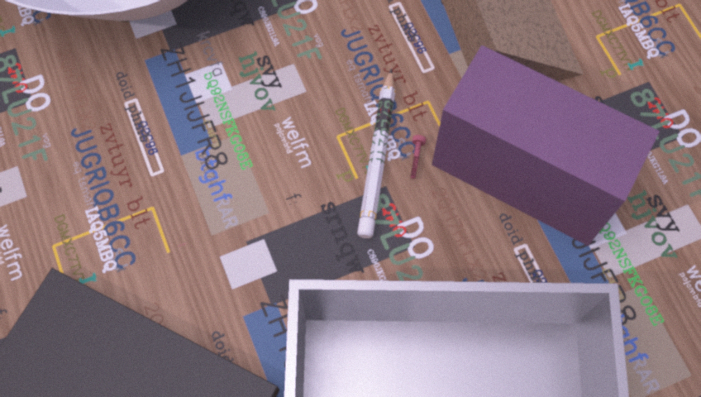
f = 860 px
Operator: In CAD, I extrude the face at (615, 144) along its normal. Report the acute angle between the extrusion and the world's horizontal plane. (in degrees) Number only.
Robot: 90
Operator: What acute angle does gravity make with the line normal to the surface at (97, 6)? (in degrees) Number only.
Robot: 0
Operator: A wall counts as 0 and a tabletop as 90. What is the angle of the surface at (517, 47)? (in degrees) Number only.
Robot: 48
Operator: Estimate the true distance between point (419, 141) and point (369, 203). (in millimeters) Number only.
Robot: 45
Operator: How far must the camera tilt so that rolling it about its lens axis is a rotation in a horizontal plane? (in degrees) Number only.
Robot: 21
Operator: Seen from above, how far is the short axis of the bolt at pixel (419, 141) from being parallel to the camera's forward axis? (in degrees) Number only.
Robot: 80
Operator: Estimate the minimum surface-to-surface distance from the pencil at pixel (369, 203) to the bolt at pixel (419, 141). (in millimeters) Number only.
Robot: 13
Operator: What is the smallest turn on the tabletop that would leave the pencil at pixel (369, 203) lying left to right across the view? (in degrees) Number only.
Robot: 81
